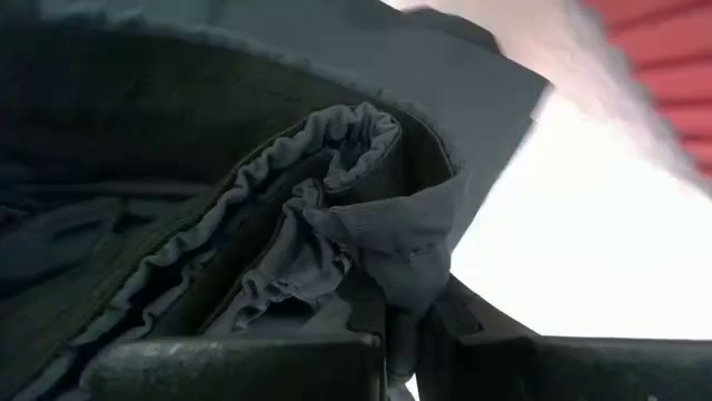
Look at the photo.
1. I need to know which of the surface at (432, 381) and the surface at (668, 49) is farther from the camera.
The surface at (668, 49)
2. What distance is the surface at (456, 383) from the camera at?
0.065 m
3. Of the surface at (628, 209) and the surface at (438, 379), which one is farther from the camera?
The surface at (628, 209)
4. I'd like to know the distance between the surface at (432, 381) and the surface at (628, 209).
0.269 m
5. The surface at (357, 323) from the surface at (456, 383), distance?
0.022 m
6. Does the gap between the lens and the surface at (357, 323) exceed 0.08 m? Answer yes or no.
No
